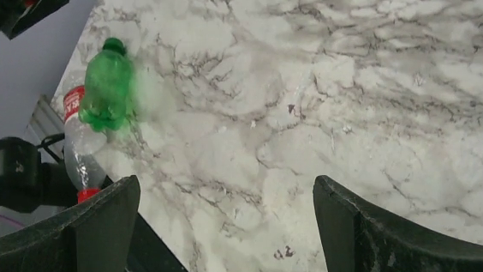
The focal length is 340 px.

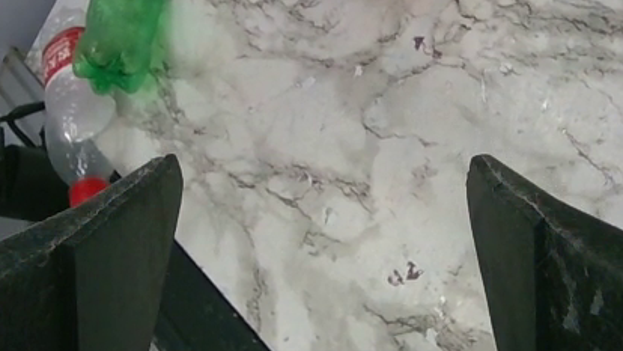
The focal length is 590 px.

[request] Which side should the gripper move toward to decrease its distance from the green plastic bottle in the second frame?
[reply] left
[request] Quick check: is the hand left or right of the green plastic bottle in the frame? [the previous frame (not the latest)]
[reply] right
